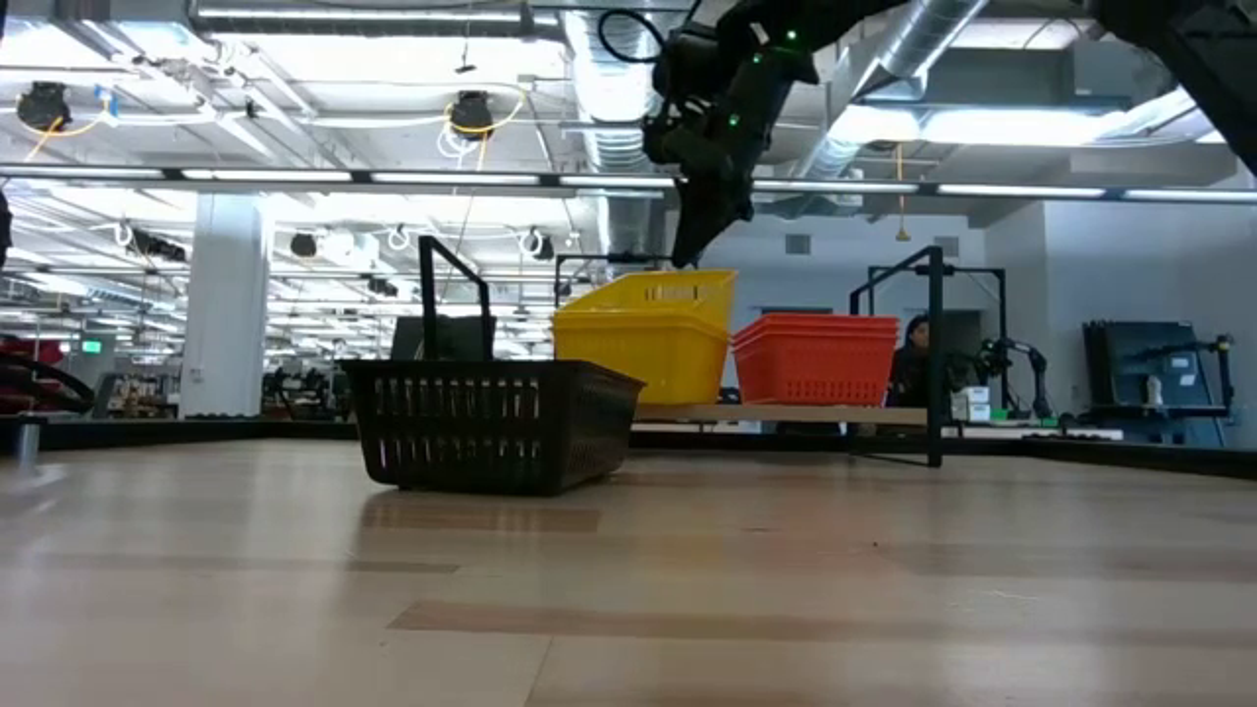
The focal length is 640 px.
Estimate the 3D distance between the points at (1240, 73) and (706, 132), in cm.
36.9
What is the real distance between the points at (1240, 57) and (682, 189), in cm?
38.8
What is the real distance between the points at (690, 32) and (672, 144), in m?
0.181
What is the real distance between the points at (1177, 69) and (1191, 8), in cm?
4.0
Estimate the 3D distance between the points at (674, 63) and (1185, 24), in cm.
38.2
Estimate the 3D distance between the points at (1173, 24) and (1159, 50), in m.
0.031
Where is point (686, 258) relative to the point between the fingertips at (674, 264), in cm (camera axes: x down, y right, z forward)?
-0.5, 1.1, -0.5
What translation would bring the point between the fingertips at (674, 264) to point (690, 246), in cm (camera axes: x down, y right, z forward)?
-1.5, 1.4, -1.4
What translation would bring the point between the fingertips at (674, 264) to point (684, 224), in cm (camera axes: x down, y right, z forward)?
-3.5, 0.8, -1.6
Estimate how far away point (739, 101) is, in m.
0.575
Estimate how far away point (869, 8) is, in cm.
55.8
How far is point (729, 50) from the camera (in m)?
0.602
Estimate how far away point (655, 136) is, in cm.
59.3
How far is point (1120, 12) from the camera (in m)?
0.462
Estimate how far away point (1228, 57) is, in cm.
41.2
